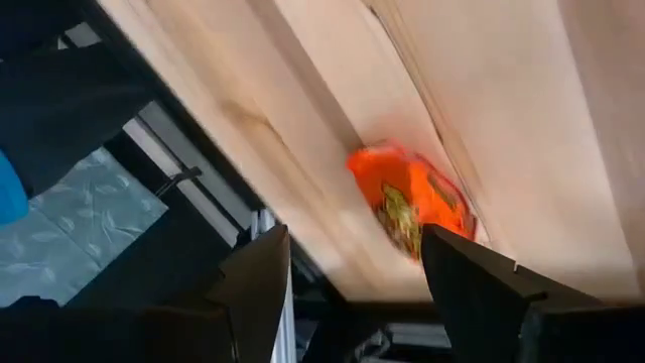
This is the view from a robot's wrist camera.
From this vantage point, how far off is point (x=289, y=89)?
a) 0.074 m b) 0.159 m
b
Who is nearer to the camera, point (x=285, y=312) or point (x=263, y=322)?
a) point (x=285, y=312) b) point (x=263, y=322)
b
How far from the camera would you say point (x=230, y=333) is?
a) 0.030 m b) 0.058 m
b
